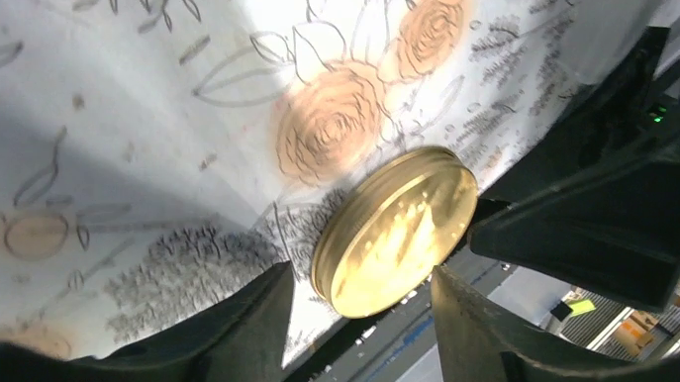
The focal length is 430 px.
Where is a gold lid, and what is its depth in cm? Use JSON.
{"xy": [392, 233], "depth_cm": 16.4}
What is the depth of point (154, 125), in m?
0.092
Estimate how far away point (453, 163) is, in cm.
16.9
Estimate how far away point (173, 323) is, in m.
0.136
